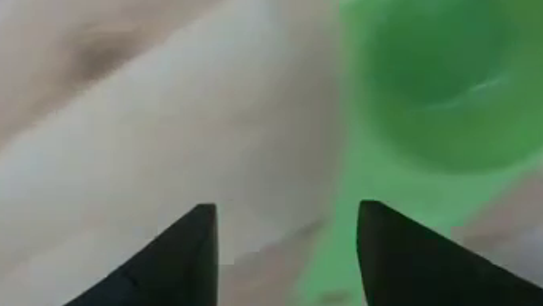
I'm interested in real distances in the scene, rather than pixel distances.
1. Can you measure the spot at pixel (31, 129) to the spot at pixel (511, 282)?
174 mm
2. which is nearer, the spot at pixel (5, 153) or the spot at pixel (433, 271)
the spot at pixel (433, 271)
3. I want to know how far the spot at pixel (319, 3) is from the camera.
174 mm
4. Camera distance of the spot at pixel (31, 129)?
191 mm
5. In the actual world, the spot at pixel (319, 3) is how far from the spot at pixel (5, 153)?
132 mm
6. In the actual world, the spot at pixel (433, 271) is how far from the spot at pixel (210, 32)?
126 mm
